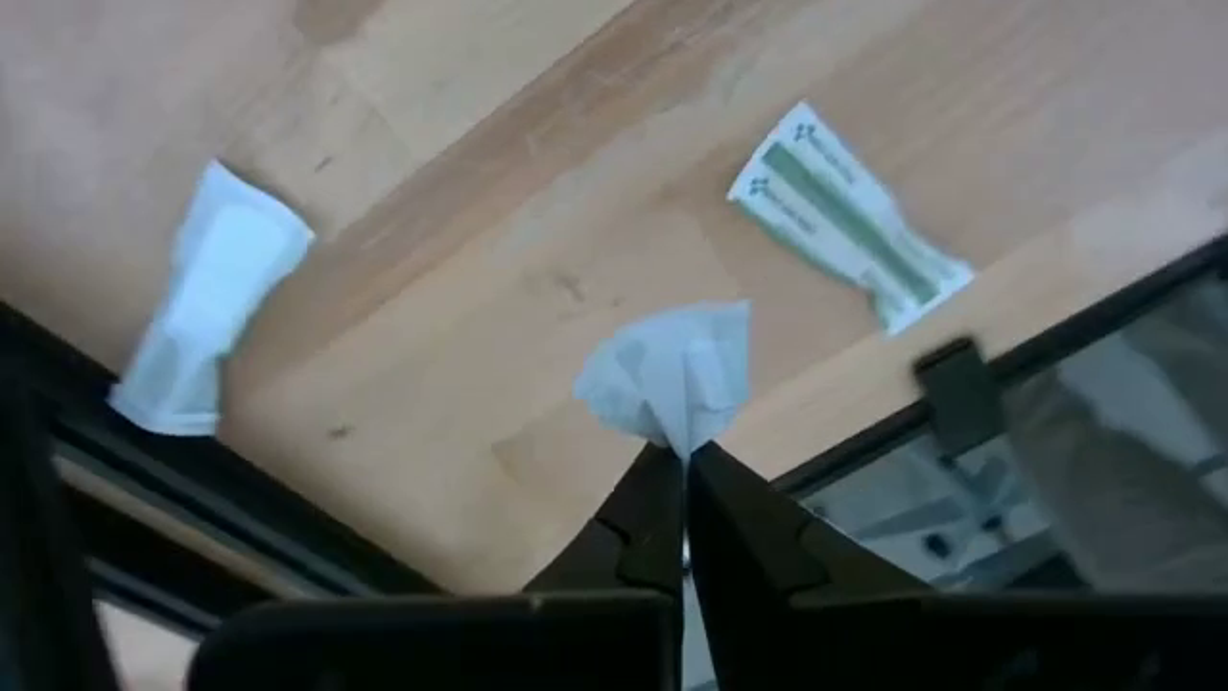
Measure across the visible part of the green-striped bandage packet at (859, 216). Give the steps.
True span ≈ 3.0 cm
Opposite edges: (814, 263), (885, 190)
Apparent span = sqrt((885 - 814)^2 + (263 - 190)^2) = 102 px
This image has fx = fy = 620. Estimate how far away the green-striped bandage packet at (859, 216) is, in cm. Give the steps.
Depth = focal length * true span / apparent span = 620 * 3.0 / 102 = 18.2 cm
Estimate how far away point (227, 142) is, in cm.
16.3
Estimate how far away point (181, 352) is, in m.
0.19
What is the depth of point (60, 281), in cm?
17.9
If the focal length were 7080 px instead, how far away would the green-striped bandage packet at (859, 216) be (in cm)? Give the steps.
Depth = focal length * true span / apparent span = 7080 * 3.0 / 102 = 208.2 cm
